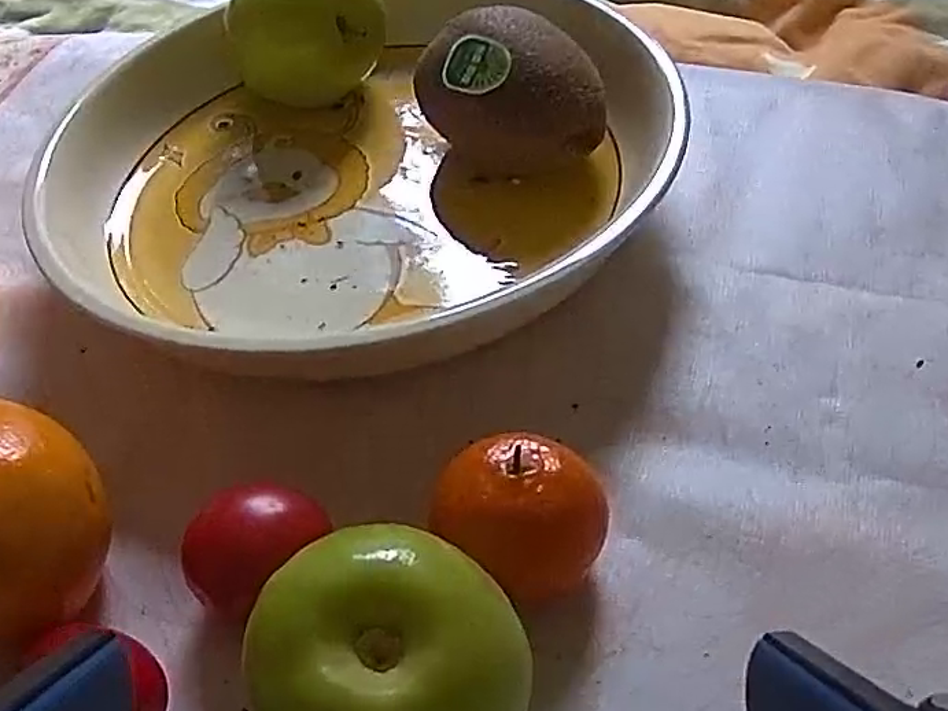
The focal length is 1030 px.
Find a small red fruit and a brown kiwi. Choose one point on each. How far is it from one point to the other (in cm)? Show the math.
Small red fruit: pixel (246, 531), depth ≈ 21.3 cm
Brown kiwi: pixel (512, 92), depth ≈ 28.3 cm
Gap in the image plane ≈ 13.1 cm
Depth gap = 28.3 - 21.3 = 7.0 cm
Distance = √(gap in the image plane² + depth gap²) = √(13.1² + 7.0²) = 14.9 cm
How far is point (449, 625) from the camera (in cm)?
17.0
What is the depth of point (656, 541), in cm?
22.7
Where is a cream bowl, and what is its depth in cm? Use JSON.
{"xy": [184, 67], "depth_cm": 34.8}
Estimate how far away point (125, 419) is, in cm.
27.1
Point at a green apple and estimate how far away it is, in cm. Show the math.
Location: (383, 649)
Edges: (249, 692), (525, 636)
Apparent size = √((525 - 249)² + (692 - 636)²) = 282 px
Physical size ≈ 4.9 cm
Depth = focal length · physical size / apparent size = 1030 · 4.9 / 282 = 17.9 cm
